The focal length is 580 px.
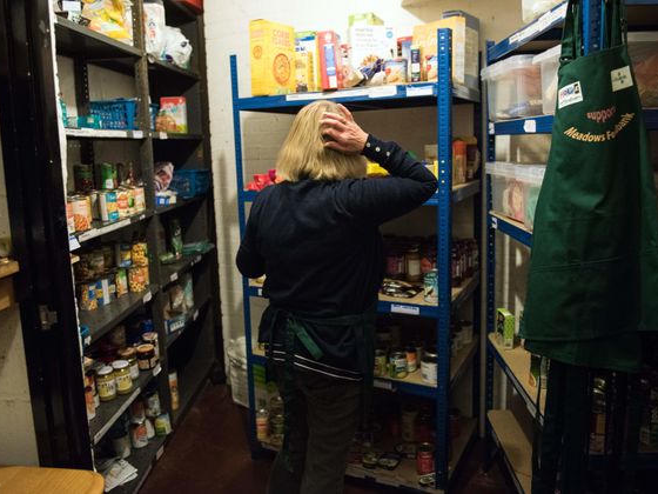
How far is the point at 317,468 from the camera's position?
219 cm

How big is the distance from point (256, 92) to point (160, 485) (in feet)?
6.59

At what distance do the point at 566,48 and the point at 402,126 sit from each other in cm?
174

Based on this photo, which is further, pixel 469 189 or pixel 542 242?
pixel 469 189

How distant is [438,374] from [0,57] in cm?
208

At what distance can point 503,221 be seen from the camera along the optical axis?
8.48 feet

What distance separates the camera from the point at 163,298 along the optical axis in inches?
138

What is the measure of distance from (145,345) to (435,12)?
237 cm

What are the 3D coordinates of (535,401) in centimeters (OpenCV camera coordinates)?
(80, 60, 224)

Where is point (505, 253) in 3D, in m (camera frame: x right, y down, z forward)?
(0.99, 0.04, 3.26)

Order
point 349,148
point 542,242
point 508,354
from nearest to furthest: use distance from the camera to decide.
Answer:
point 542,242 < point 349,148 < point 508,354

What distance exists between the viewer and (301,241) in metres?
2.05

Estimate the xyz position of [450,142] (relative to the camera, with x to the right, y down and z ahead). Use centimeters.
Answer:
(52, -44, 245)

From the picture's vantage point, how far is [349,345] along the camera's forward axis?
212cm

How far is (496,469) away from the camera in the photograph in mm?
3050

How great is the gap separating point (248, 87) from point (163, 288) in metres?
1.37

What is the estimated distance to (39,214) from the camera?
1.63m

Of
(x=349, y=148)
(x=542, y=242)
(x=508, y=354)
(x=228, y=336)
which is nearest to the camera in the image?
(x=542, y=242)

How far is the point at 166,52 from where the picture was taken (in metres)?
3.25

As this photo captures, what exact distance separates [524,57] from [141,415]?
259cm

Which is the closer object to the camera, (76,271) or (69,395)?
(69,395)

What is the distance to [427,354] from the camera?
2710 mm

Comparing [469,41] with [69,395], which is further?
[469,41]
